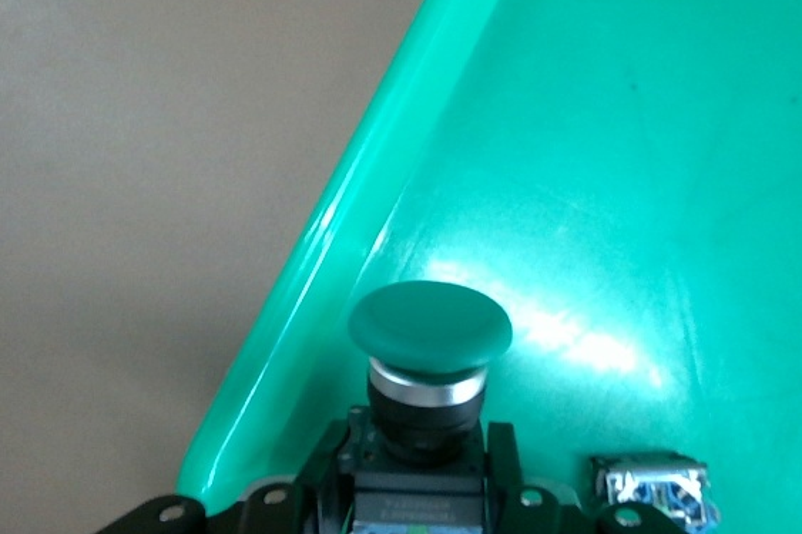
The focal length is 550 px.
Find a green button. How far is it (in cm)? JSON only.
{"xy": [438, 328], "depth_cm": 13.9}
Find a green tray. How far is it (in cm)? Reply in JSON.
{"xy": [634, 131], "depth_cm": 22.4}
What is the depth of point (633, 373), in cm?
20.9
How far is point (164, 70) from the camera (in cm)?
23.1
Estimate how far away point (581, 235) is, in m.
0.218
